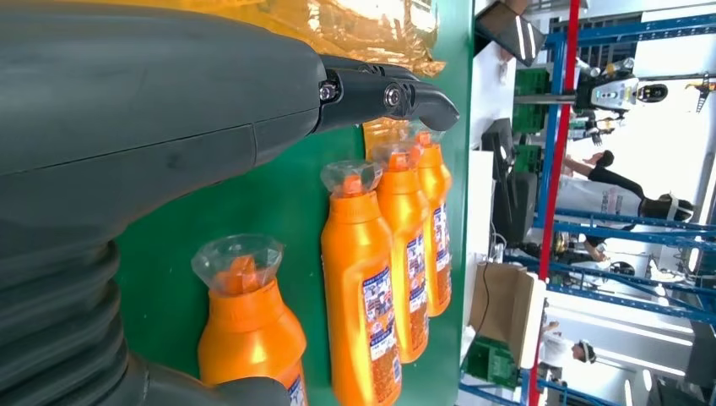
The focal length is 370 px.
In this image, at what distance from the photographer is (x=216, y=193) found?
10.58 inches

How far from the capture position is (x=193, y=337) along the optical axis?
0.858 feet
